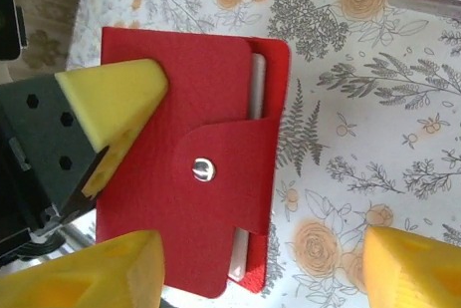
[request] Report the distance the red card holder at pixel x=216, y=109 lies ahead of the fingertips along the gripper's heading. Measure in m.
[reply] approximately 0.069 metres
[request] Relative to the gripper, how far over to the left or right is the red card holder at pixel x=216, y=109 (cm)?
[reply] left: 1.7 centimetres
